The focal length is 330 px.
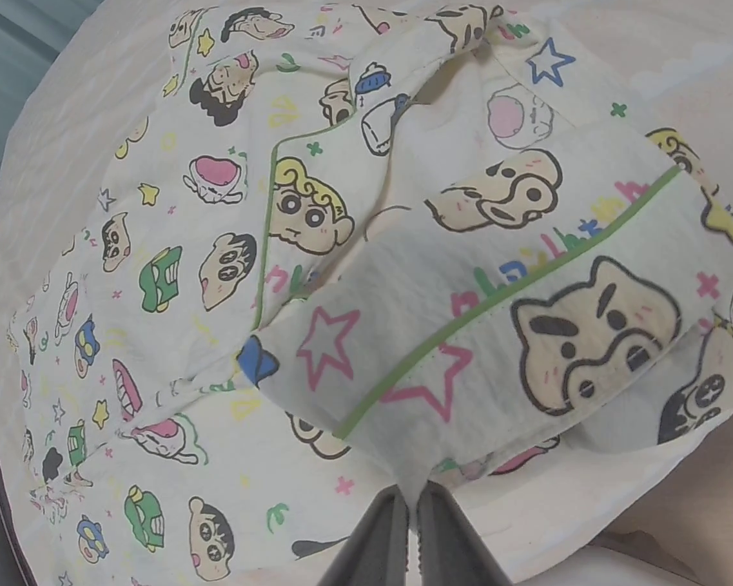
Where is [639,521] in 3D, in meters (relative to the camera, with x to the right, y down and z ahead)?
(0.428, 0.364, 0.353)

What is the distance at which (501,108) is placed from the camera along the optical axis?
14.6 cm

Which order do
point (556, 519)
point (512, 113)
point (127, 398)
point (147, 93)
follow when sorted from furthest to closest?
point (147, 93) > point (127, 398) > point (512, 113) > point (556, 519)

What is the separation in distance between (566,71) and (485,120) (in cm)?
4.8

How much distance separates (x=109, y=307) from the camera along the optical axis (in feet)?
0.725

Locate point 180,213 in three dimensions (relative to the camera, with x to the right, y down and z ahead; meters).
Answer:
(-0.130, -0.056, 0.217)

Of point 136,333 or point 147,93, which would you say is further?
point 147,93

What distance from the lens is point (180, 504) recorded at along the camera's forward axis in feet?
0.526

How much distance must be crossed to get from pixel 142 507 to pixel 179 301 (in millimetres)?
137

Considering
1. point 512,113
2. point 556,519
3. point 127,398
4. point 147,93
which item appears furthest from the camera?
point 147,93

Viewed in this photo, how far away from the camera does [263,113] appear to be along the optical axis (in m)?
0.179

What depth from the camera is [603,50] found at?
129mm

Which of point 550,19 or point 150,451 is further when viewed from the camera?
point 150,451

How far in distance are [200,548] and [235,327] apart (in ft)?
0.424

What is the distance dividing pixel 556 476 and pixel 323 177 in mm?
168

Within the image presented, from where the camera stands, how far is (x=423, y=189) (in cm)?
13.7

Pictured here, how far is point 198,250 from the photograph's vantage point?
195mm

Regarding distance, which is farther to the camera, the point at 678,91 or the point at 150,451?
the point at 150,451

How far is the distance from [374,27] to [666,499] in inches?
27.75

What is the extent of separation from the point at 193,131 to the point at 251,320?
141 mm

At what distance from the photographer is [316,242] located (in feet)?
0.473

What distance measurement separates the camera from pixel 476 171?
126 mm

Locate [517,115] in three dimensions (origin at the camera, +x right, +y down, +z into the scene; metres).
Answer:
(0.072, -0.088, 0.143)
